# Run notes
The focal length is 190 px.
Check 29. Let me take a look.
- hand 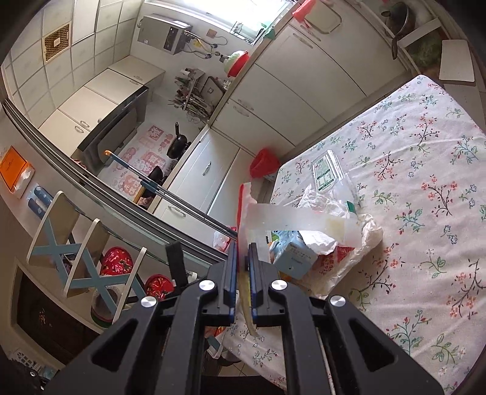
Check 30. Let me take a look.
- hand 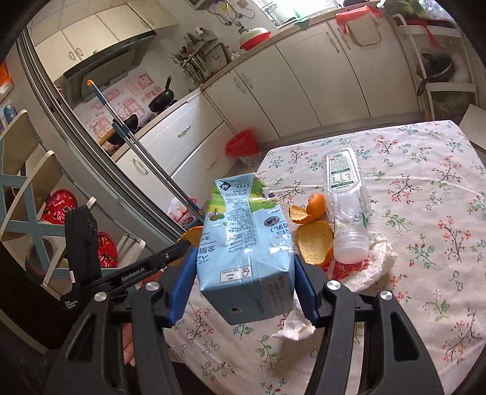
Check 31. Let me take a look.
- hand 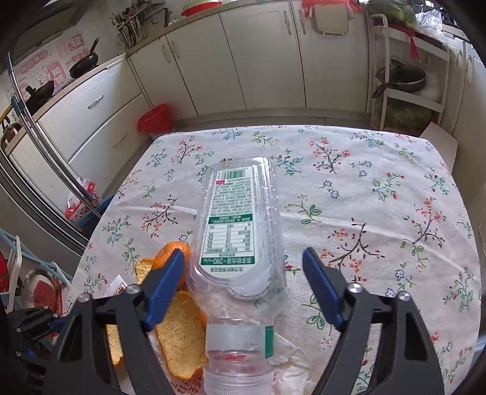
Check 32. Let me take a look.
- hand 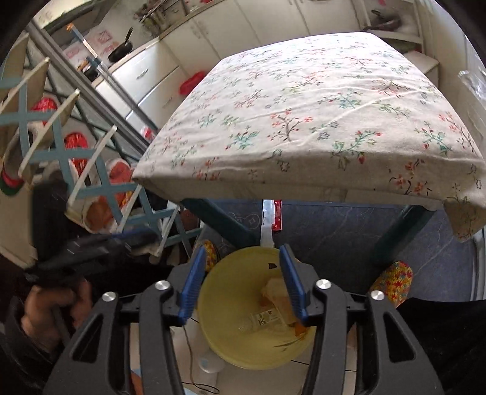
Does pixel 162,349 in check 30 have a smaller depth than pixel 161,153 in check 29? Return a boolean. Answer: True
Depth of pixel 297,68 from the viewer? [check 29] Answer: 90.3 cm
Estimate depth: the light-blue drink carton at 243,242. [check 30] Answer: 10.5 cm
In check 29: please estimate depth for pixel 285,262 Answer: 22.4 cm
